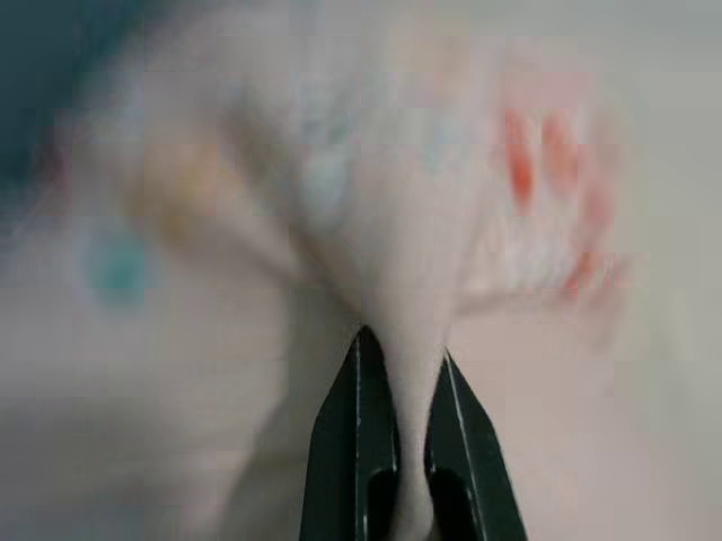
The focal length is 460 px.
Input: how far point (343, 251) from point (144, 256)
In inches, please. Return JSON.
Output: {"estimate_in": 2.0}
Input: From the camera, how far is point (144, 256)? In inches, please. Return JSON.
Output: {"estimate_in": 4.3}
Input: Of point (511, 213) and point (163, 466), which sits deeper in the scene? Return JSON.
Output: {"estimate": "point (511, 213)"}
